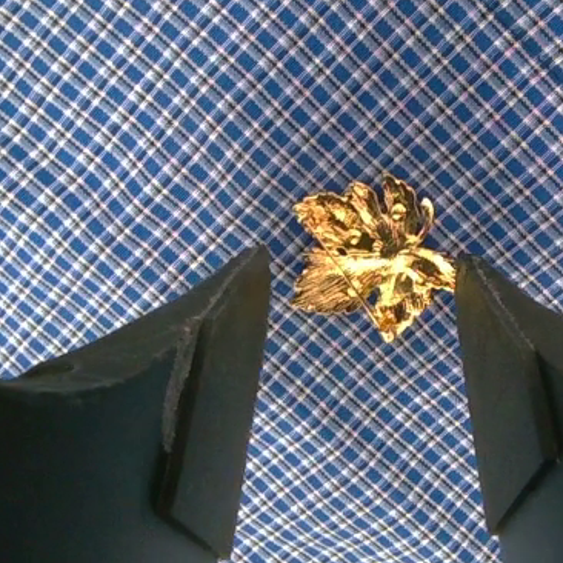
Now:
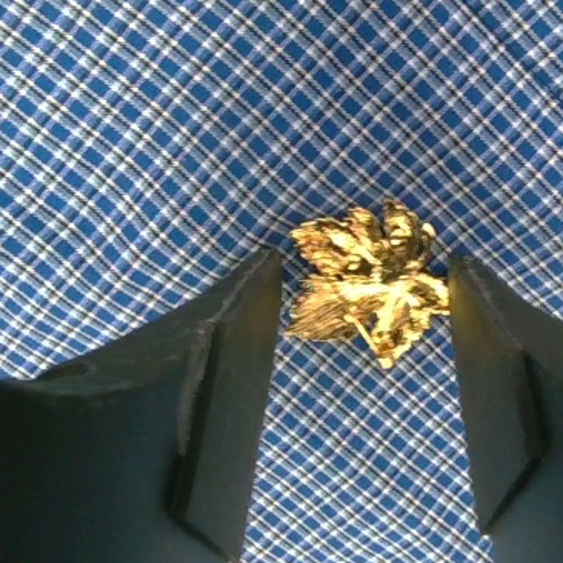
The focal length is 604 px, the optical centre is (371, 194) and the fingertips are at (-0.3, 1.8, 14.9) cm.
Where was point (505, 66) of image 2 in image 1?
[493, 35]
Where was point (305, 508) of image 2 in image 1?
[292, 477]
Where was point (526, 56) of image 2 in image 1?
[515, 24]
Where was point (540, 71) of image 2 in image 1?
[529, 40]
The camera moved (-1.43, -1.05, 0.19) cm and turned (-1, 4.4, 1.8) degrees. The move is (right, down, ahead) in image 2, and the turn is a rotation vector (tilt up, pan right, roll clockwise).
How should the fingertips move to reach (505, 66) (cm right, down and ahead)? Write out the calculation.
Same point in image 1: (493, 35)
Lens distortion: small
Corrected for the turn = (493, 35) rotated by (1, -4.4, -1.8) degrees = (441, 23)
Shift in x = 441 − 505 = -64 px
Pixels from centre = 441 − 371 = 70 px
Depth = (focal length × move right − pixels from centre × move ahead) ÷ shift = (604 × (-1.43) − 70 × 0.19) ÷ (-64) = (-863.72 − 13.3) ÷ (-64) = -877.02 ÷ (-64) = 13.7 cm
Right of the camera = (x − centre x) × depth ÷ focal length = (505 − 371) × 13.7 ÷ 604 = 3.0 cm
Down from the camera = (y − centre y) × depth ÷ focal length = (66 − 194) × 13.7 ÷ 604 = -2.9 cm
Offset = (right, down, depth) − fingertips = (3.0, -2.9, 13.7) − (-0.3, 1.8, 14.9) = (3.3, -4.7, -1.2) cm
Would the fingertips close on that exact spot? no
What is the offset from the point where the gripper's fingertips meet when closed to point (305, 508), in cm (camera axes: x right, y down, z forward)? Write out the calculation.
Same point in image 1: (292, 477)
Lens distortion: small
Corrected for the turn = (292, 477) rotated by (1, -4.4, -1.8) degrees = (254, 471)
Shift in x = 254 − 305 = -51 px
Pixels from centre = 254 − 371 = -117 px
Depth = (focal length × move right − pixels from centre × move ahead) ÷ shift = (604 × (-1.43) − (-117) × 0.19) ÷ (-51) = (-863.72 − (-22.23)) ÷ (-51) = -841.49 ÷ (-51) = 16.5 cm
Right of the camera = (x − centre x) × depth ÷ focal length = (305 − 371) × 16.5 ÷ 604 = -1.8 cm
Down from the camera = (y − centre y) × depth ÷ focal length = (508 − 194) × 16.5 ÷ 604 = 8.6 cm
Offset = (right, down, depth) − fingertips = (-1.8, 8.6, 16.5) − (-0.3, 1.8, 14.9) = (-1.5, 6.8, 1.6) cm
Would the fingertips close on that exact spot? no
